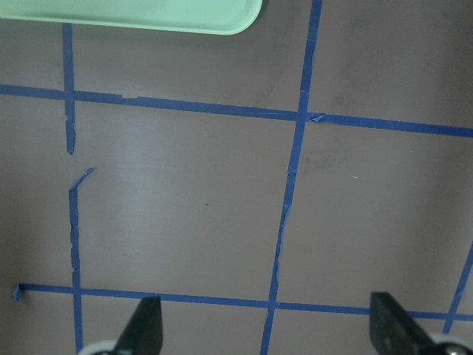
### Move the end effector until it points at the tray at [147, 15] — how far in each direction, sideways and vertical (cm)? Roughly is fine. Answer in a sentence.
The move is 10 centimetres to the left and 20 centimetres up.

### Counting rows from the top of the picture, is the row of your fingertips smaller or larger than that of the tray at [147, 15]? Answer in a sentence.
The row number is larger for the fingertips.

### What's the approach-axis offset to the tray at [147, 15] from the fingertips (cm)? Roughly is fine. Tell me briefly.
19 centimetres from the fingertips.

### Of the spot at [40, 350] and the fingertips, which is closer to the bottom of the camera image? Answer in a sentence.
The spot at [40, 350] is closer to the bottom edge than the fingertips.

